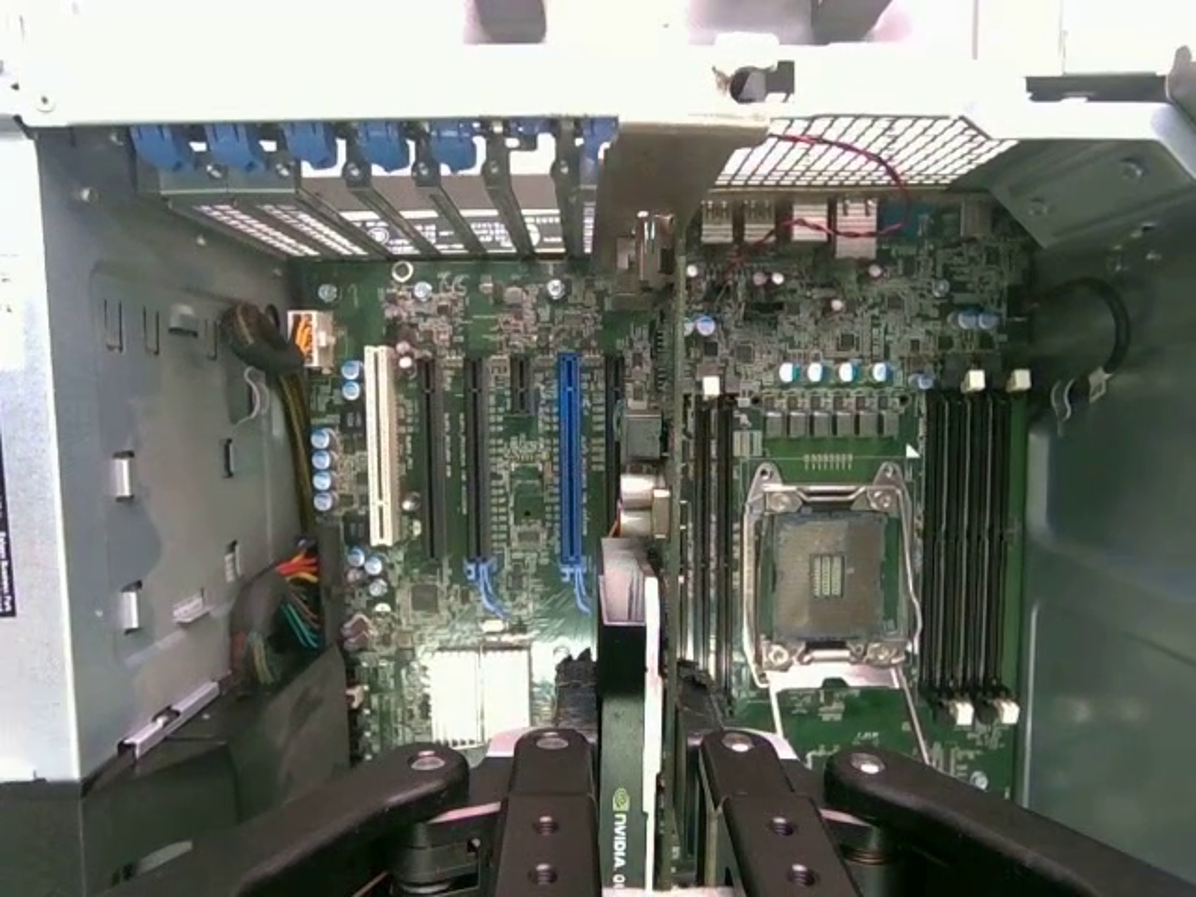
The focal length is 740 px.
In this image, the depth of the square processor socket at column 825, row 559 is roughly 13.1 inches.
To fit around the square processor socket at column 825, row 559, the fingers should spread 2.2 inches.
